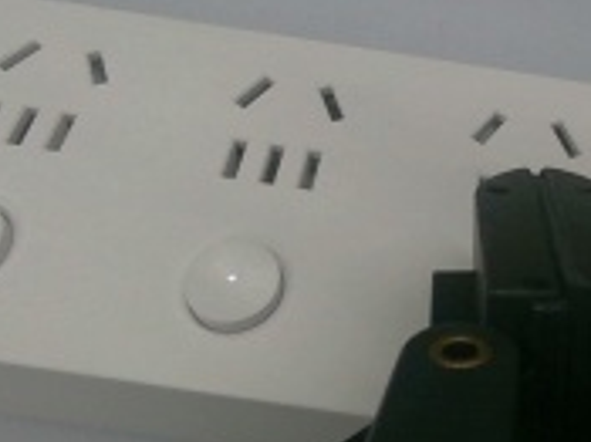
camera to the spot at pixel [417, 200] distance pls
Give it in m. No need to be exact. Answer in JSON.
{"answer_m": 0.12}

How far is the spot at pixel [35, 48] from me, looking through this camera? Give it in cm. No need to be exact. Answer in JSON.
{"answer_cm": 14}

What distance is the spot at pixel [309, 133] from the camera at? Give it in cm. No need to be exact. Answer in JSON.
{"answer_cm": 13}

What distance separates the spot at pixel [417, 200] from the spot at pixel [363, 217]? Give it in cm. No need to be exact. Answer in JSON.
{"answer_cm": 1}

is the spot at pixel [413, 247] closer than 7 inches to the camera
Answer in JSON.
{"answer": true}

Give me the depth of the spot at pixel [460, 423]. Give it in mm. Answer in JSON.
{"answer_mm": 61}

